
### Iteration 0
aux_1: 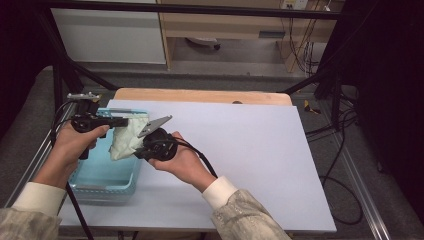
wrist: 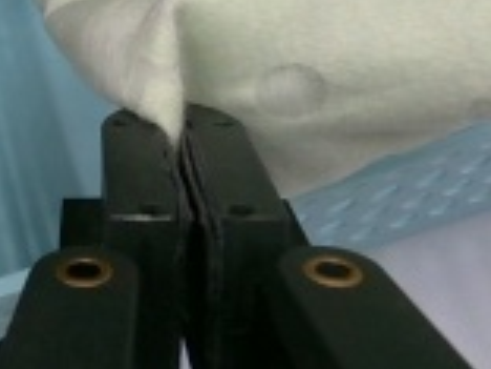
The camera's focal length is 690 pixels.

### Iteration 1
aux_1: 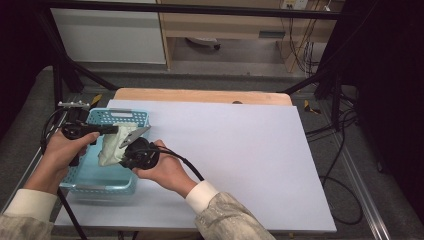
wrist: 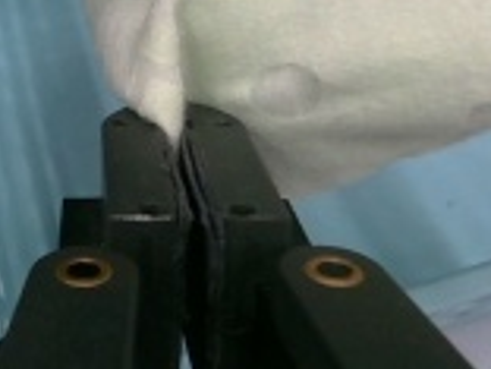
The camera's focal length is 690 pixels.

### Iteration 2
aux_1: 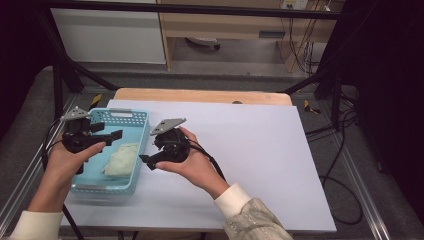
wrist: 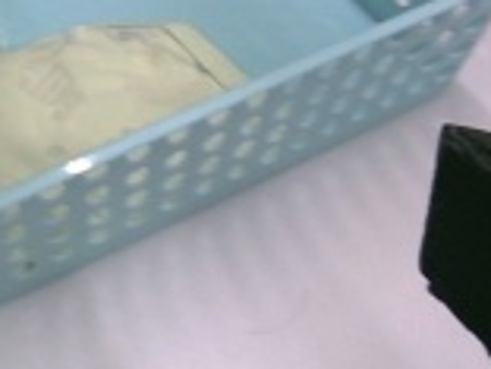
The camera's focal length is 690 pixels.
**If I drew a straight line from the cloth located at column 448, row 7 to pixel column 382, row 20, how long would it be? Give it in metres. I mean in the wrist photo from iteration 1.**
0.009 m

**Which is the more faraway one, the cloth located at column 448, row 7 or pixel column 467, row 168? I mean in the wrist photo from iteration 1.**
pixel column 467, row 168

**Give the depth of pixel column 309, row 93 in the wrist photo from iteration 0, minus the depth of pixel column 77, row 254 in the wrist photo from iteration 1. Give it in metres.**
0.041 m

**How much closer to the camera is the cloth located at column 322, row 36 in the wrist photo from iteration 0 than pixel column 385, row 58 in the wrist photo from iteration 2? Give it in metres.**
0.156 m

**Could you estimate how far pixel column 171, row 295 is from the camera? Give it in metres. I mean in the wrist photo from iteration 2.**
0.265 m

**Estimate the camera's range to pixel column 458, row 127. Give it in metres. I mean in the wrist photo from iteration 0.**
0.124 m

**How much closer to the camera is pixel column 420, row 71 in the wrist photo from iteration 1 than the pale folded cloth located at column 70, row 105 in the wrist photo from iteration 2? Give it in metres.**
0.168 m

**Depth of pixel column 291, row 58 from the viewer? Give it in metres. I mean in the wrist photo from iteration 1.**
0.113 m

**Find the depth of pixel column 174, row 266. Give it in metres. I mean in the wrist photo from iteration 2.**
0.271 m

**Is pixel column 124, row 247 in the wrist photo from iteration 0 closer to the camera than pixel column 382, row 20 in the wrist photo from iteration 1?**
yes

